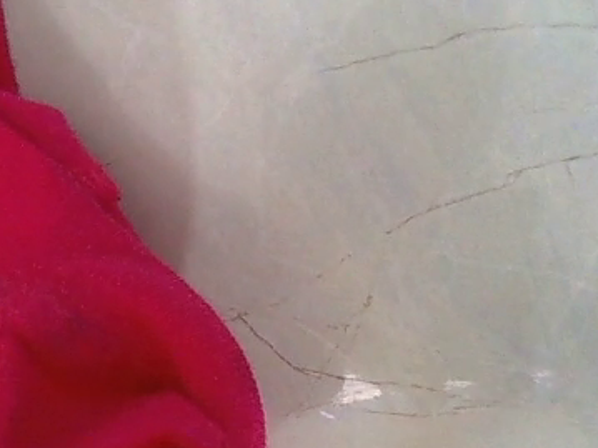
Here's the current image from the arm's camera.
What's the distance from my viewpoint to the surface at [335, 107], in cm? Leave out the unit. 11.2
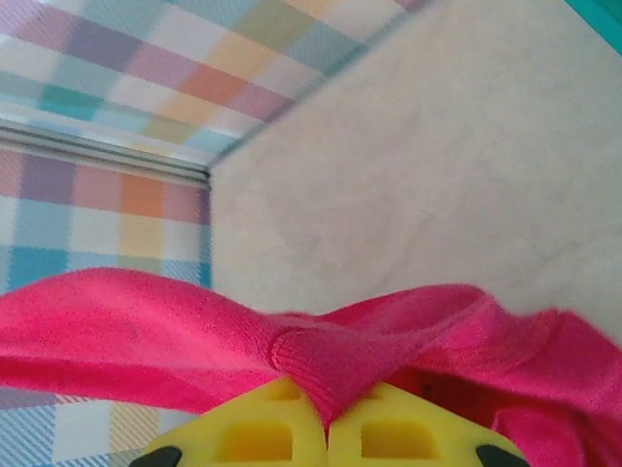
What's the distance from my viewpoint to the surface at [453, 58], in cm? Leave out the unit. 54.8
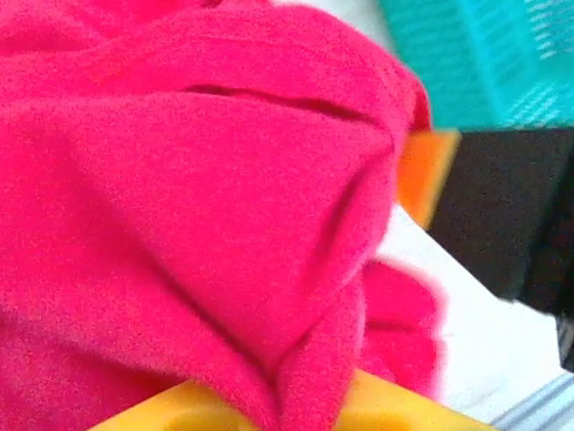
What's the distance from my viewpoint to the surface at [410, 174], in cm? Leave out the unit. 18.3
